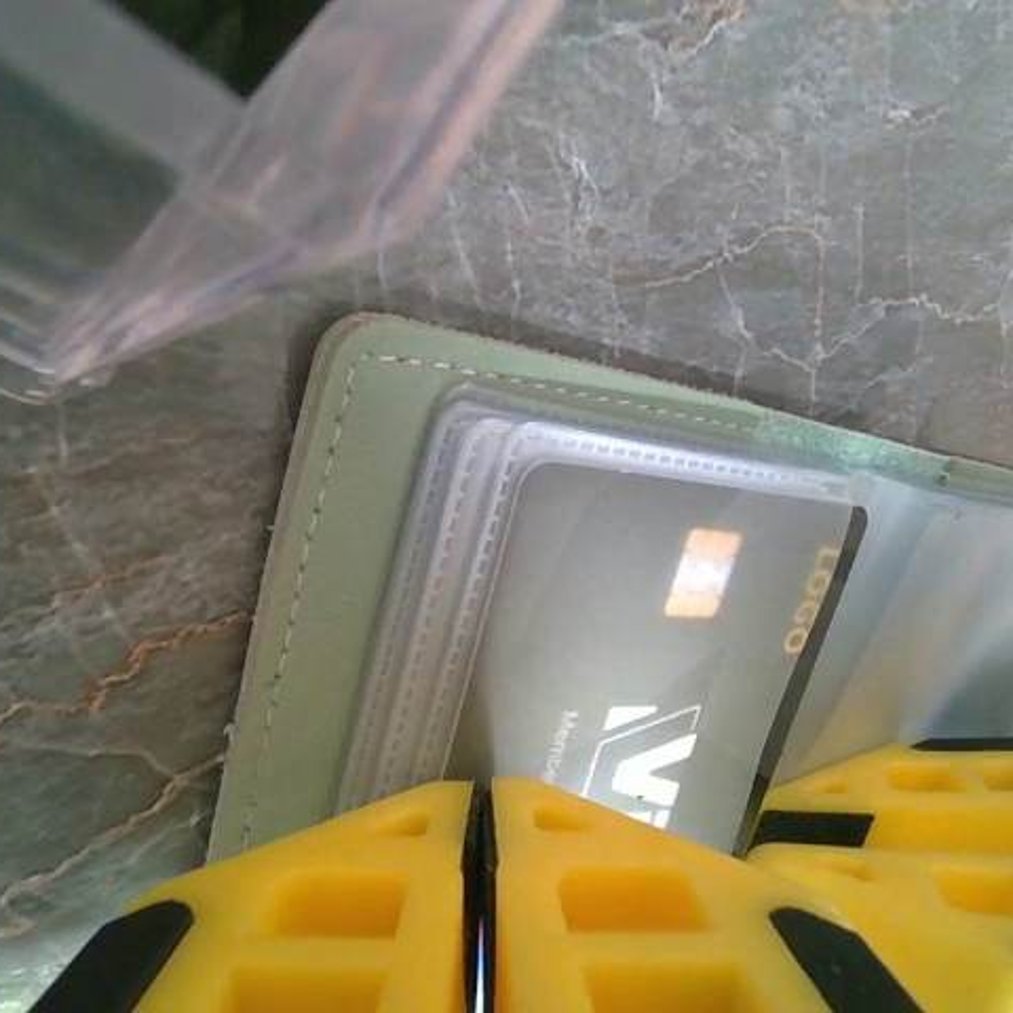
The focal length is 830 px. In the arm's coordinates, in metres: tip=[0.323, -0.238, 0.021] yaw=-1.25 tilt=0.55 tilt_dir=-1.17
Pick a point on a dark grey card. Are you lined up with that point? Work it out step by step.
Dark grey card: pixel (667, 634)
Where the gripper would land: (432, 762)
Error right in the image ≈ 0.028 m
Error up in the image ≈ 0.014 m
Image right, in the arm's axes = (cos(yaw), sin(yaw)) = (cos(-1.25), sin(-1.25)) = (0.315, -0.949)
Image up, in the arm's axes = (-sin(yaw), cos(yaw)) = (0.949, 0.315)
Move = error right * image right + error up * image up = 0.028 * (0.315, -0.949) + 0.014 * (0.949, 0.315) = (0.022, -0.022) m
Target = tip + move = (0.323, -0.238) + (0.022, -0.022) = (0.345, -0.260) m
Length of the move = sqrt(0.022^2 + (-0.022)^2) = 0.031 m
Lined up (within 0.02 m)? 0.031 >= 0.02, so no
